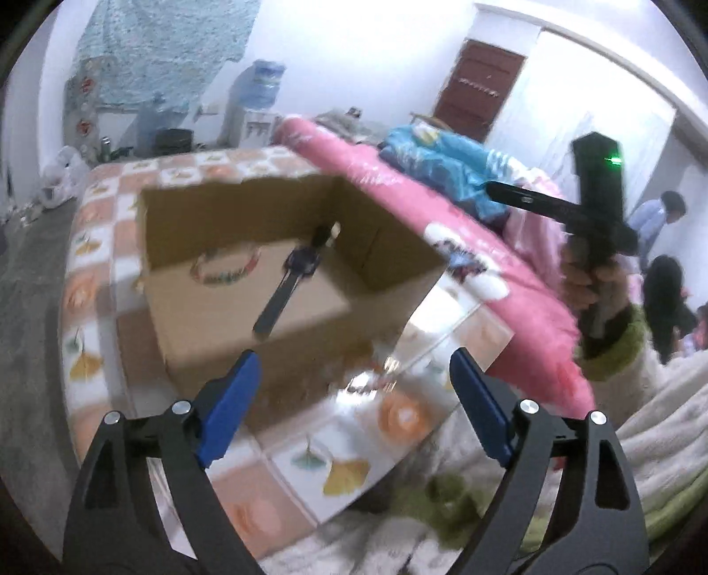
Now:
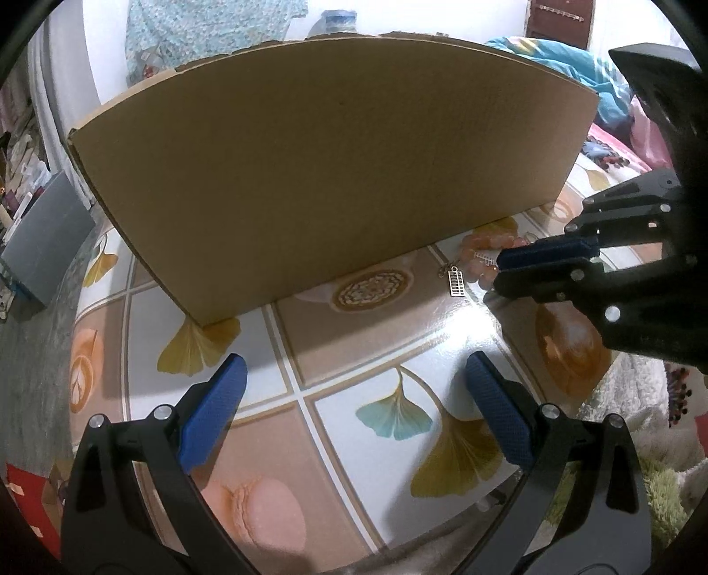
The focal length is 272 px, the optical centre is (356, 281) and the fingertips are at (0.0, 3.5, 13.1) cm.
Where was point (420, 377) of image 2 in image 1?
[318, 442]
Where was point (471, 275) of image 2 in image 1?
[342, 386]
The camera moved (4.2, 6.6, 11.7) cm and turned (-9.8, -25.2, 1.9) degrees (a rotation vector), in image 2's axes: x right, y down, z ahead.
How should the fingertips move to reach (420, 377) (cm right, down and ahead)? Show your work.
Match in image 1: (318, 442)
Lens distortion: too large to triangulate
Depth by eye ≈ 11.4 cm
Right of the camera ≈ 2.9 cm
Down from the camera ≈ 4.3 cm
Offset = (right, down, depth) - fingertips = (2.9, 4.3, 11.4) - (0.0, 3.5, 13.1) = (2.9, 0.8, -1.7) cm
Between the fingers? maybe
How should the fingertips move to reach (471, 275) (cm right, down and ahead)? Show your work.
Match in image 1: (342, 386)
Lens distortion: too large to triangulate
Depth by eye ≈ 14.6 cm
Right of the camera ≈ 6.6 cm
Down from the camera ≈ -0.3 cm
Offset = (right, down, depth) - fingertips = (6.6, -0.3, 14.6) - (0.0, 3.5, 13.1) = (6.6, -3.8, 1.5) cm
Between the fingers? no
